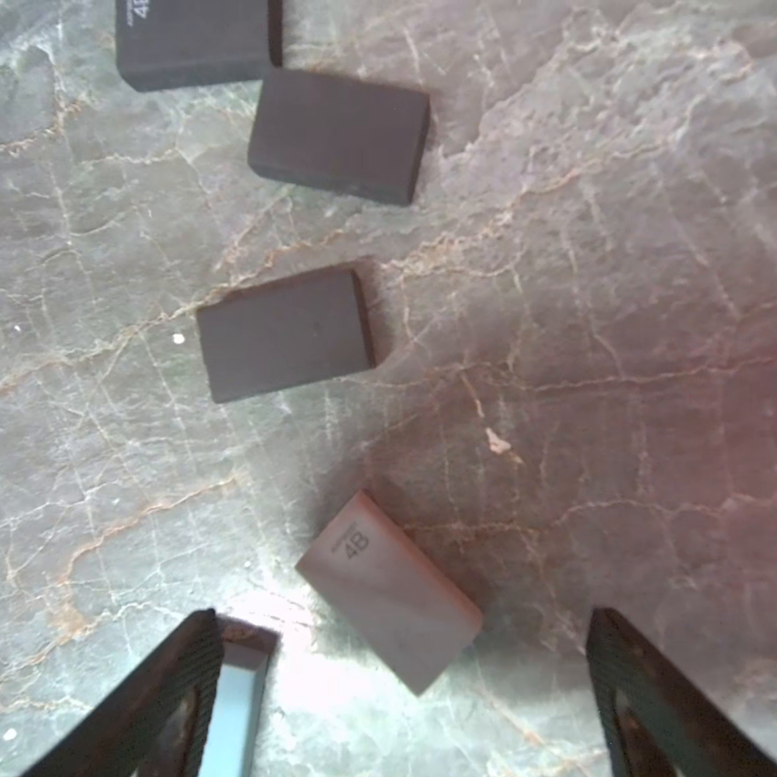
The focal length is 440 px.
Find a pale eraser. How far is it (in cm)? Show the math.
Location: (365, 567)
Edges: (325, 527), (453, 658)
Size in pixels = √((453 − 325)² + (658 − 527)²) = 183 px
Actual size ≈ 4.4 cm
Depth = focal length × actual size / size in pixels = 440 × 4.4 / 183 = 10.6 cm
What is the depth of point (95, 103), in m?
0.13
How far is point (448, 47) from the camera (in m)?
0.12
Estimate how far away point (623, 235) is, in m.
0.12
